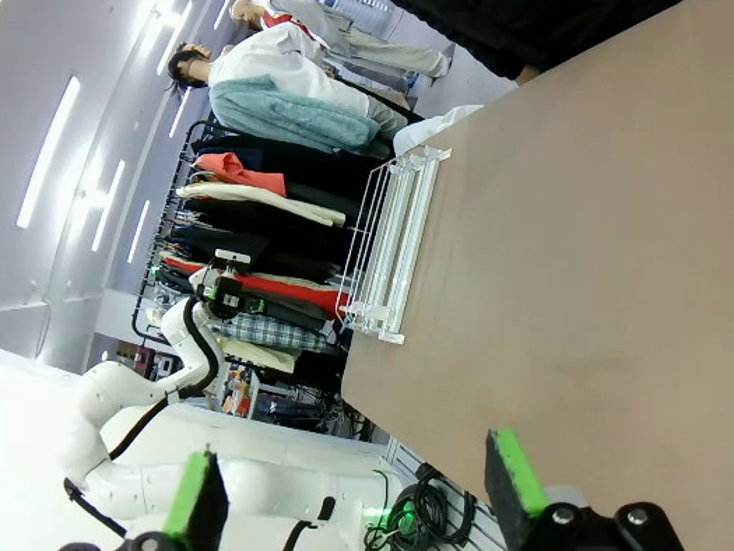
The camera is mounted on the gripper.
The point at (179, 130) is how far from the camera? 4.96 m
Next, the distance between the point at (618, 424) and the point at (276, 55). 1.68 m
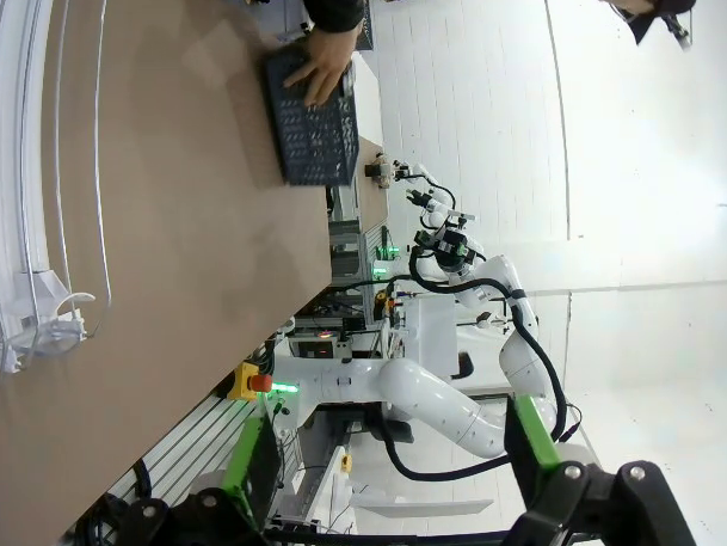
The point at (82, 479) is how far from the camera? 0.31 m
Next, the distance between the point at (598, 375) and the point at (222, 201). 4.47 m
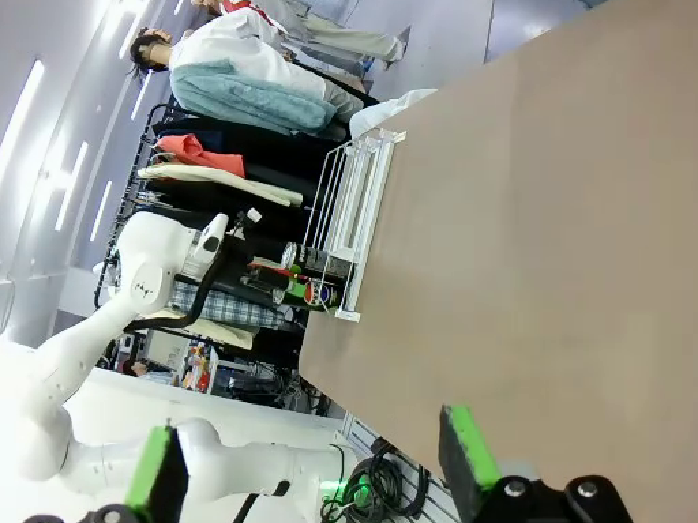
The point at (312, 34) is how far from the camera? 2.70 m
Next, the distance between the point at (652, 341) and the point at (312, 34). 2.78 m
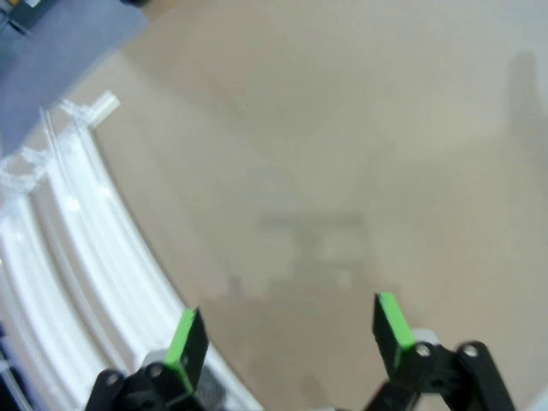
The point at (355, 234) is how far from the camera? 0.23 m
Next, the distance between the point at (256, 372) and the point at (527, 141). 0.32 m
